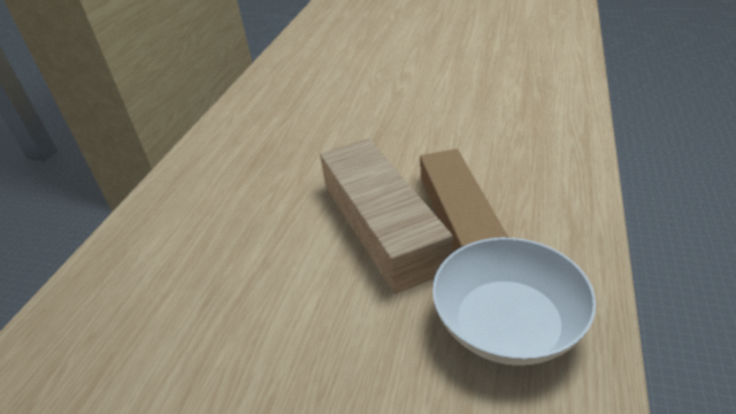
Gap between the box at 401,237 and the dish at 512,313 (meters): 0.013
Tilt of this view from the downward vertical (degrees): 51
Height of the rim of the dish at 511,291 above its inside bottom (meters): 0.037
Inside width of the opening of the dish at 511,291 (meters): 0.129
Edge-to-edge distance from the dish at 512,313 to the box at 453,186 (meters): 0.009
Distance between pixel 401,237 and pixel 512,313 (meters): 0.122
